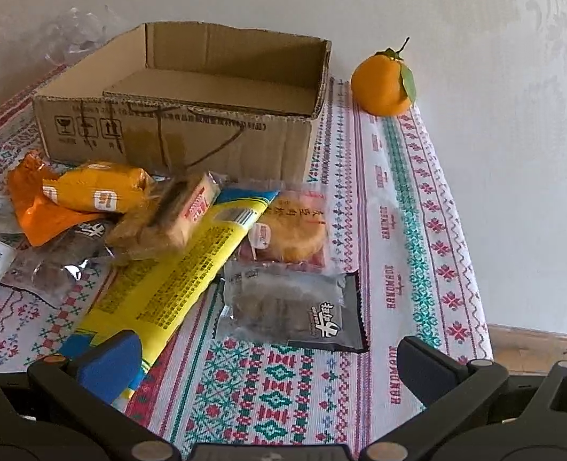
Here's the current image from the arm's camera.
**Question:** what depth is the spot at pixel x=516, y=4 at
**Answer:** 43.1 cm.

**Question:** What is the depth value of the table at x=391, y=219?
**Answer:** 32.7 cm.

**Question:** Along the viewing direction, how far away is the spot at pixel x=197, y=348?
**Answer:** 21.6 cm.

